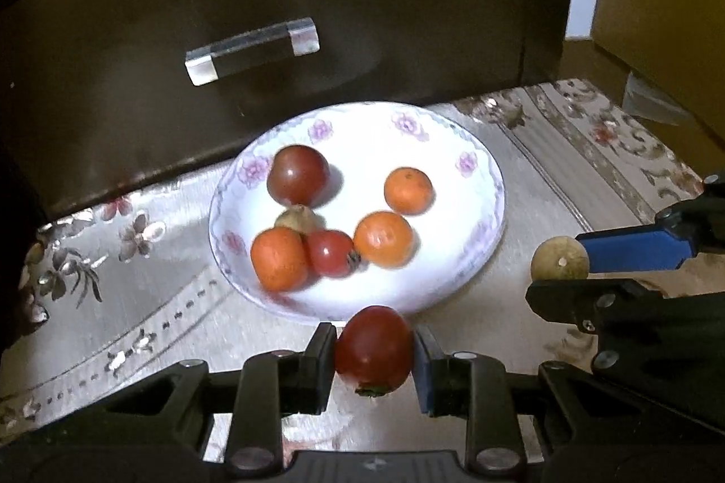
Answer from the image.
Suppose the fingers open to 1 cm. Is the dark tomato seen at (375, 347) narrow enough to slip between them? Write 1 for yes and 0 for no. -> 0
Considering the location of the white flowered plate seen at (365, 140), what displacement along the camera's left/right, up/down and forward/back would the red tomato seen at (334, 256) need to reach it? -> Right 2 cm; up 8 cm; forward 8 cm.
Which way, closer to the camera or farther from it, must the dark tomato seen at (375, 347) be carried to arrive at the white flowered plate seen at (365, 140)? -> Farther.
